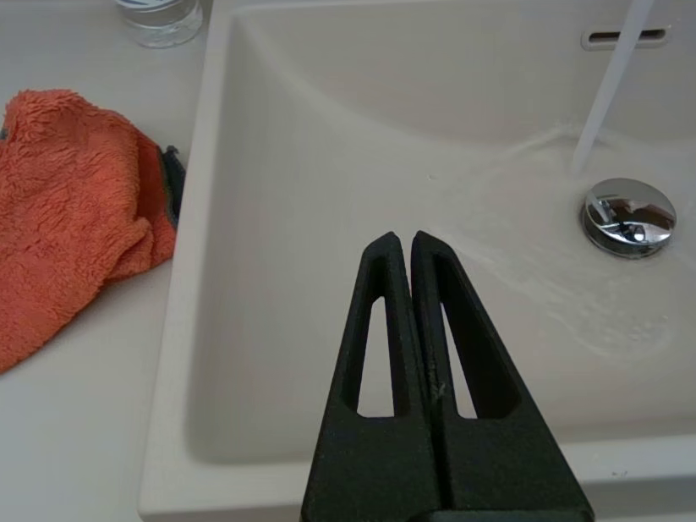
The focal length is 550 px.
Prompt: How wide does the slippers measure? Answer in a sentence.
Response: The camera can't see the slippers from here.

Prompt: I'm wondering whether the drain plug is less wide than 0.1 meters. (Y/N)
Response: Y

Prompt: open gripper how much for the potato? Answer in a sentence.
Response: This photo doesn't show any potato.

